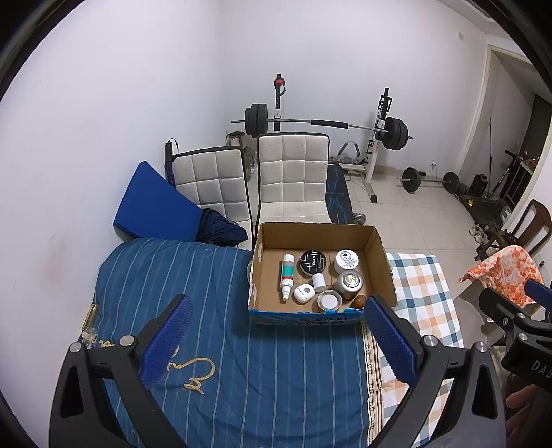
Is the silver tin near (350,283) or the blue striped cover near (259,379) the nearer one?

the blue striped cover

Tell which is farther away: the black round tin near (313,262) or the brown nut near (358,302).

the black round tin

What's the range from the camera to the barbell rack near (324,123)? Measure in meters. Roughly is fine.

about 1.66 m

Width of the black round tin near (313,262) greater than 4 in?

no

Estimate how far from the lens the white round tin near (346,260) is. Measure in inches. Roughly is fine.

about 22 in

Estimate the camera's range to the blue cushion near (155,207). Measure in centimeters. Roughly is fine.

about 77 cm

